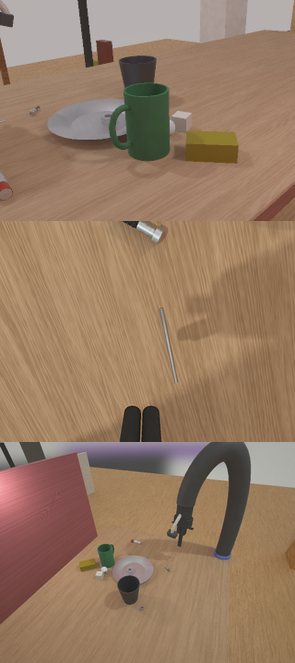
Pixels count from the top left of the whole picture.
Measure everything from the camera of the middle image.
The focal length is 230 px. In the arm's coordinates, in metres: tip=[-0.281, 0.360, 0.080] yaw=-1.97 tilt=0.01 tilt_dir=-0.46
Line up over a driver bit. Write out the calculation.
Driver bit: at (168, 344)
Going straight down, the gripper lands at: (144, 351)
Offset right in the image ≈ 0.021 m
Offset up in the image ≈ 0.008 m
Image right, in the arm's axes = (cos(yaw), sin(yaw)) = (cos(-1.97), sin(-1.97)) = (-0.389, -0.921)
Image up, in the arm's axes = (-sin(yaw), cos(yaw)) = (0.921, -0.389)
Move = offset right × image right + offset up × image up = 0.021 × (-0.389, -0.921) + 0.008 × (0.921, -0.389) = (-0.001, -0.022) m
Goal = tip + move = (-0.281, 0.360) + (-0.001, -0.022) = (-0.282, 0.338) m
Distance to move = √((-0.001)² + (-0.022)²) = 0.022 m
Lined up already (within 0.02 m)? 0.022 ≥ 0.02, so no
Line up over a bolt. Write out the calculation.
Bolt: at (147, 230)
Going straight down, the gripper lands at: (144, 351)
Offset right in the image ≈ 0.001 m
Offset up in the image ≈ 0.099 m
Image right, in the arm's axes = (cos(yaw), sin(yaw)) = (cos(-1.97), sin(-1.97)) = (-0.389, -0.921)
Image up, in the arm's axes = (-sin(yaw), cos(yaw)) = (0.921, -0.389)
Move = offset right × image right + offset up × image up = 0.001 × (-0.389, -0.921) + 0.099 × (0.921, -0.389) = (0.091, -0.039) m
Goal = tip + move = (-0.281, 0.360) + (0.091, -0.039) = (-0.190, 0.321) m
Distance to move = √(0.091² + (-0.039)²) = 0.099 m
Lined up already (within 0.02 m)? 0.099 ≥ 0.02, so no
